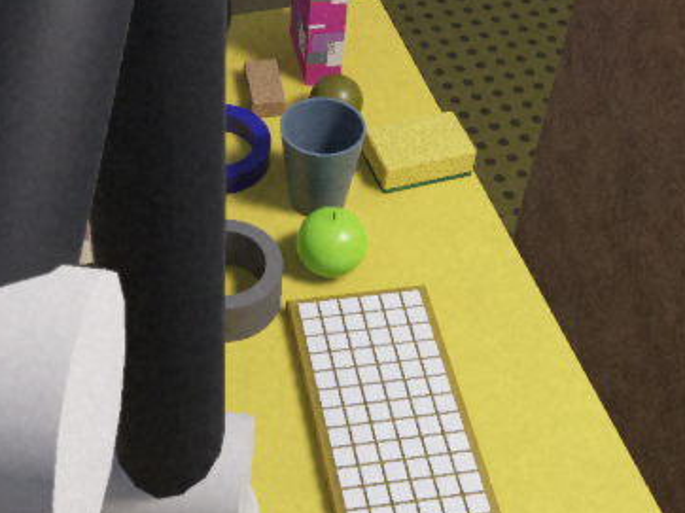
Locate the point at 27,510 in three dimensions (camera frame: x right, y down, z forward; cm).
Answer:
(-9.3, 7.5, 34.6)

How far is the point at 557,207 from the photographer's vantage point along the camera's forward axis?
170.2cm

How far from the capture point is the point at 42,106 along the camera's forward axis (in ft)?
1.201

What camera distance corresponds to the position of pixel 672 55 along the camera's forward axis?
1345mm

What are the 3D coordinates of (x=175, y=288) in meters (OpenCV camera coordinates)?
(-0.092, 0.018, 0.651)

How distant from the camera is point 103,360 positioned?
396 mm

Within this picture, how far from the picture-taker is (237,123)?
121.9 centimetres

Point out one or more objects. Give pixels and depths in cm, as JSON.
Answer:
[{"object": "sponge", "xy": [419, 152], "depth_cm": 118.0}, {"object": "cup", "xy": [320, 135], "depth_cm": 115.8}]

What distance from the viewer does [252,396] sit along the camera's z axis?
101.9 centimetres

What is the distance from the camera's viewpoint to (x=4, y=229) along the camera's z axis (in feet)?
1.186

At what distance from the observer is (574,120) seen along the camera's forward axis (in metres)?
1.600
